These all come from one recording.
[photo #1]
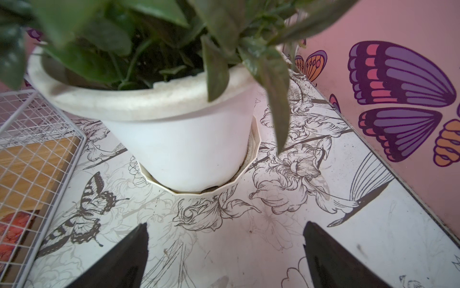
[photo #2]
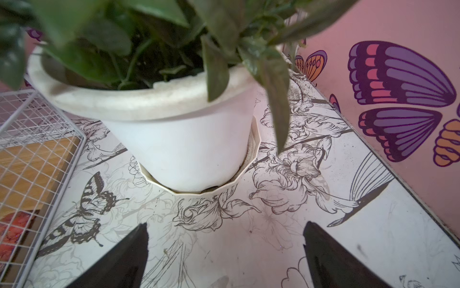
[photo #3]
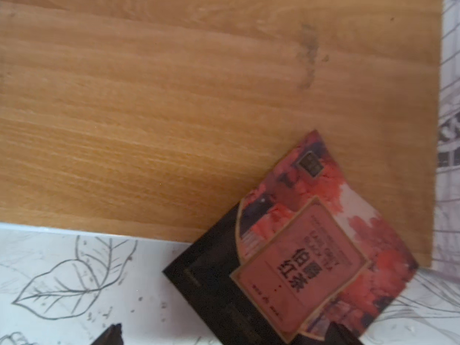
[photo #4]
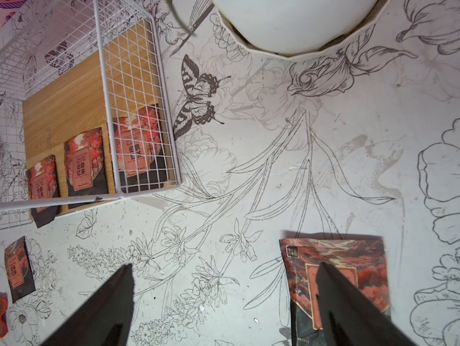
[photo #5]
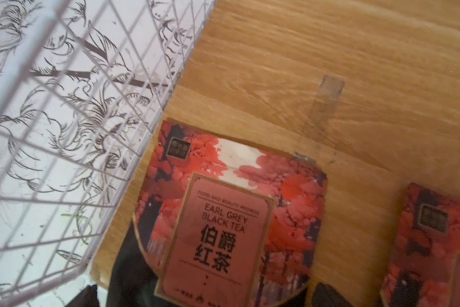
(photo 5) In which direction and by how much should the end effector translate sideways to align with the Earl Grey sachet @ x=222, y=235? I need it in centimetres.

right by 0.6

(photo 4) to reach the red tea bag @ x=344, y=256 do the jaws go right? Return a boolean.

true

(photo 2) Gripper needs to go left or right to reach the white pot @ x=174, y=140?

left

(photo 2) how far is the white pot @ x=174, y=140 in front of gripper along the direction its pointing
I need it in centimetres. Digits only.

2.7

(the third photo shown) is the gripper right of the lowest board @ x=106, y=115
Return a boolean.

true

